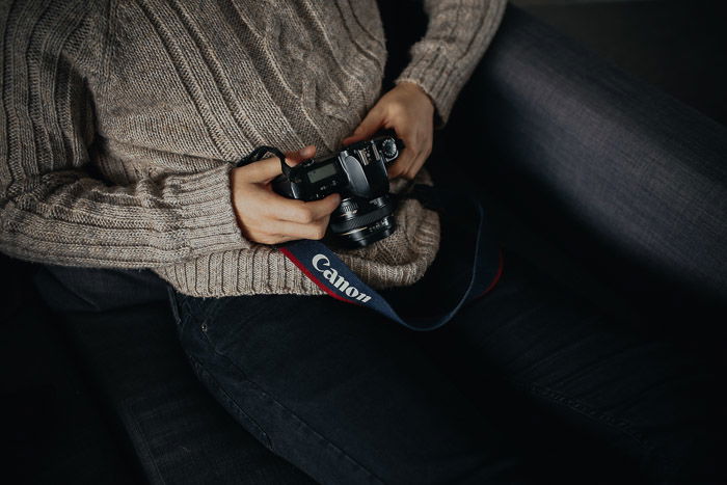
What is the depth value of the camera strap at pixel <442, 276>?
It's 81.5 cm away.
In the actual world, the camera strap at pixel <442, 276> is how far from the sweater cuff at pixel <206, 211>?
Looks like 30.5 cm.
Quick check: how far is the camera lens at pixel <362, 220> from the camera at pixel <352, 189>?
Around 3.8 cm, point to point.
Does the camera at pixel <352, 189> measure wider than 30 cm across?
No.
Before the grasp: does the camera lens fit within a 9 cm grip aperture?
Yes.
